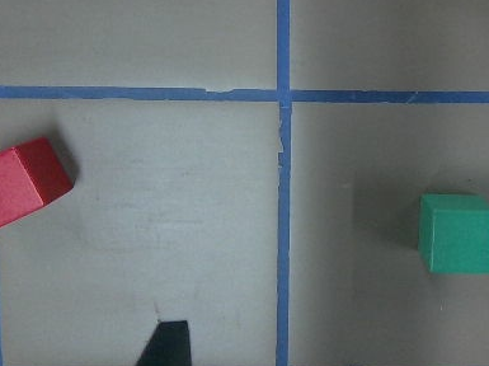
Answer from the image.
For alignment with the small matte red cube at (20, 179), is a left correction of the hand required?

yes

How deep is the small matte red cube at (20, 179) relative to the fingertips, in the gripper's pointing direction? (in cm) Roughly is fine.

26 centimeters

